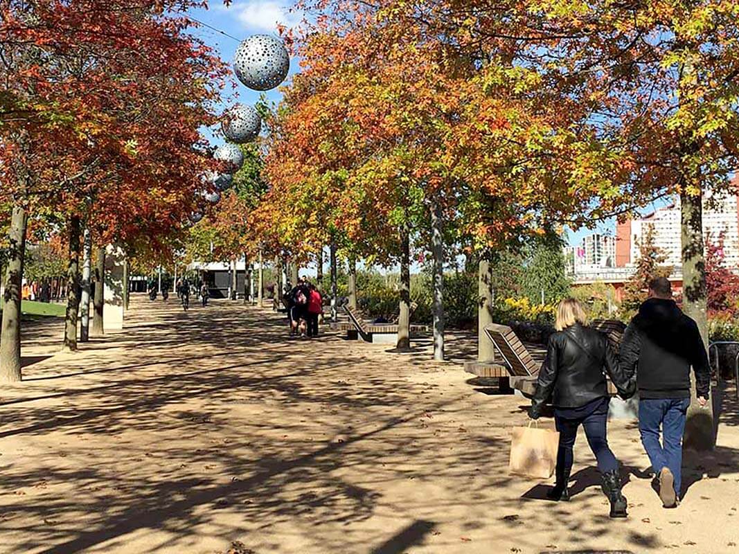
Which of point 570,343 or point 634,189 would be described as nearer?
point 570,343

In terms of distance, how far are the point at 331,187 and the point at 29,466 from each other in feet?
43.6

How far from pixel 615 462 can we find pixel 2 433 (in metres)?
7.15

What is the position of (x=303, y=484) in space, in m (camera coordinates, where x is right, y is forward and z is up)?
(-0.59, 7.16, -1.85)

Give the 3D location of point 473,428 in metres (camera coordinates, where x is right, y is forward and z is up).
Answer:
(1.29, 9.92, -1.88)

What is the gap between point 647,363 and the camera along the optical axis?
641 centimetres

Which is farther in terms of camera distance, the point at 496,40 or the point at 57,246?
the point at 57,246

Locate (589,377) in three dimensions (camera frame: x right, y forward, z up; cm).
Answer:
(170, 615, -78)

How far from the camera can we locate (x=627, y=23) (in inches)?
323

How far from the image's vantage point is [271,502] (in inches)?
258

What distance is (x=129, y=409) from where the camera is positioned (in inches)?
451

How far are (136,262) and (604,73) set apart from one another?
37917mm

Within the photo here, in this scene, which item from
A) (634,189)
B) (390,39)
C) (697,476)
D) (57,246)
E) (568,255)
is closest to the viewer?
(697,476)

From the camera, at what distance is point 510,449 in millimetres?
8647

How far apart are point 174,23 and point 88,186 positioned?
3.87m

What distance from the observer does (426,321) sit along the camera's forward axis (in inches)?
1353

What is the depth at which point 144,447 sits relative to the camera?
8.76m

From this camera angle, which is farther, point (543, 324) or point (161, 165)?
point (543, 324)

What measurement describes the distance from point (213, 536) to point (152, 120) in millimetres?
13148

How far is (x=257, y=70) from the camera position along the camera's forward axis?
13.1m

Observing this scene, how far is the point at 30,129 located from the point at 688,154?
306 inches

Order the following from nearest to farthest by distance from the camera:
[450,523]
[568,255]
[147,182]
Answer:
[450,523] < [147,182] < [568,255]

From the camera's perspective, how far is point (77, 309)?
67.4 ft
